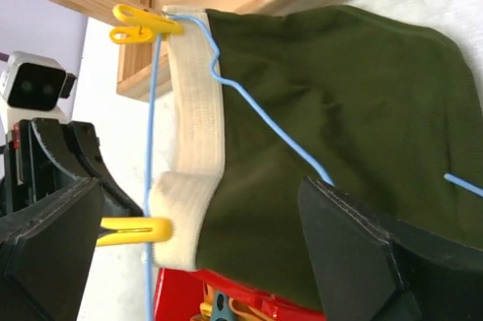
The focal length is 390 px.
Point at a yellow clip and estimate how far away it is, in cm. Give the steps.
Location: (116, 229)
Endpoints: (132, 217), (134, 242)
Size in the image = sqrt((134 - 132)^2 + (242 - 217)^2) = 25 px
Real size: about 1.4 cm
Distance from the camera = focal length * real size / size in the image = 390 * 1.4 / 25 = 21.8 cm
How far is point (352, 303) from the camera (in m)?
0.098
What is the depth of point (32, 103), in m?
0.319
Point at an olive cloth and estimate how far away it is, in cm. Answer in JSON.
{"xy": [373, 92], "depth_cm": 29.5}
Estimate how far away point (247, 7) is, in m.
0.372
